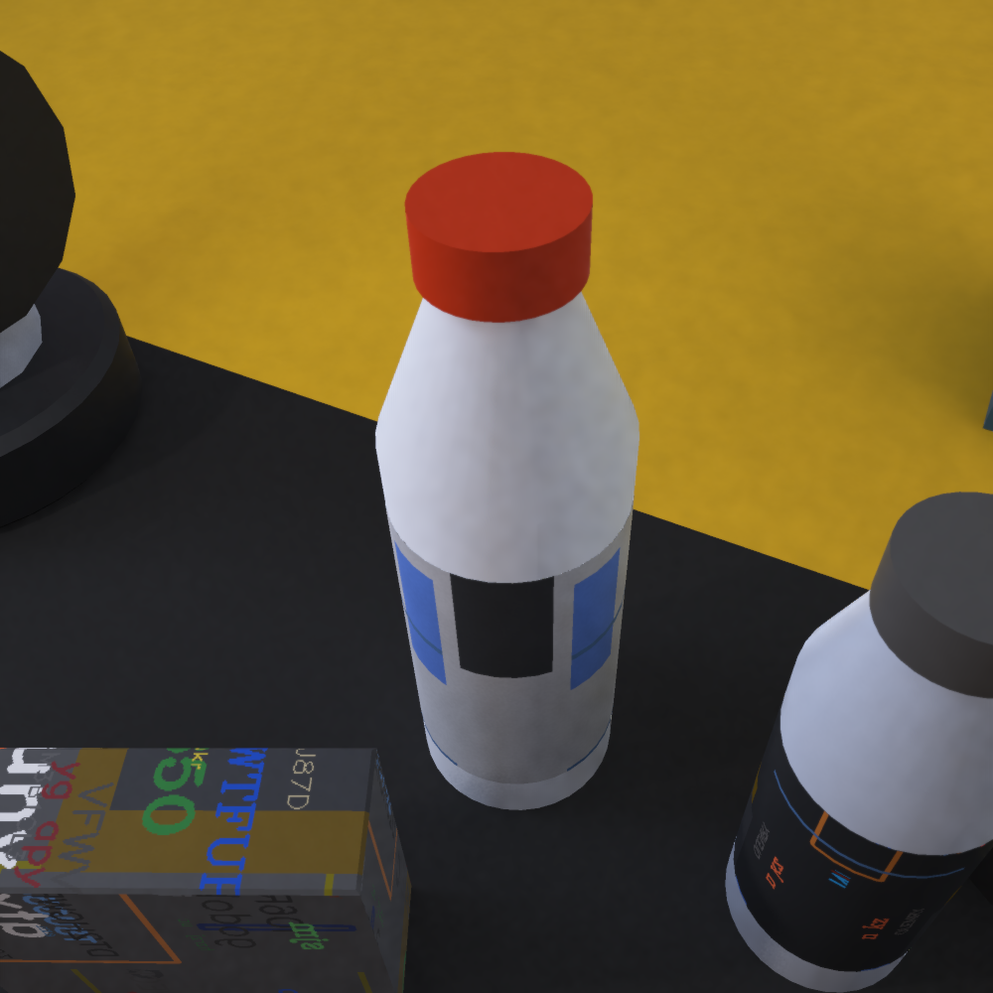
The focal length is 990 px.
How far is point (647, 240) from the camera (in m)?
1.766
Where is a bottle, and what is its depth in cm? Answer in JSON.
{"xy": [508, 481], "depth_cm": 17.2}
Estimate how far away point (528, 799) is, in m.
0.256
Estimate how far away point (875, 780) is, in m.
0.163
